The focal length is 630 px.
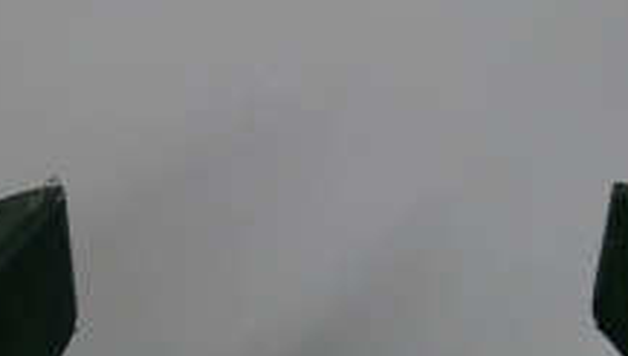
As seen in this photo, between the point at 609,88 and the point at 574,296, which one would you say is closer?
the point at 574,296

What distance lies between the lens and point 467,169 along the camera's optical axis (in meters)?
0.189

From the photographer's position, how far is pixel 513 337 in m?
0.158

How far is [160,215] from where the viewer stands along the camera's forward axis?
0.179 metres

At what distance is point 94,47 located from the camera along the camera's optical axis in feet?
0.734

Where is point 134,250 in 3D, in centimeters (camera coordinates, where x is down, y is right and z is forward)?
(2.0, -5.1, 17.3)

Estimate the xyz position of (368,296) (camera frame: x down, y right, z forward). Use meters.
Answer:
(0.031, 0.014, 0.164)

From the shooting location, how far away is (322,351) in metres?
0.155

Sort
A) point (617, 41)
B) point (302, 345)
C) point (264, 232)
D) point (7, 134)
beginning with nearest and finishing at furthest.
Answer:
point (302, 345), point (264, 232), point (7, 134), point (617, 41)

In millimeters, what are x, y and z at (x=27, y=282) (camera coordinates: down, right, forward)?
(14, -37, 79)

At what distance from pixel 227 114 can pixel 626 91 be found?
0.421 feet

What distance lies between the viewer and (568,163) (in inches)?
7.49

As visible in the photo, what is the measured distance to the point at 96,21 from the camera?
23.3 cm

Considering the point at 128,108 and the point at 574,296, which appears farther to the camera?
the point at 128,108

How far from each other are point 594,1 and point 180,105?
15.4 centimetres

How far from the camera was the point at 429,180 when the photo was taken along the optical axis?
187 millimetres

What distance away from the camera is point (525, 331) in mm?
159

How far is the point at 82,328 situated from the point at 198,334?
0.031 metres

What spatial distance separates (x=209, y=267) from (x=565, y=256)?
9.5cm

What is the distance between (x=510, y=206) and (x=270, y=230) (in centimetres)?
6.8

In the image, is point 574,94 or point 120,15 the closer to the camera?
point 574,94

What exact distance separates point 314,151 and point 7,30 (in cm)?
13.2

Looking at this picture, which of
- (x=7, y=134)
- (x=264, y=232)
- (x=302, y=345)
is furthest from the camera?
(x=7, y=134)
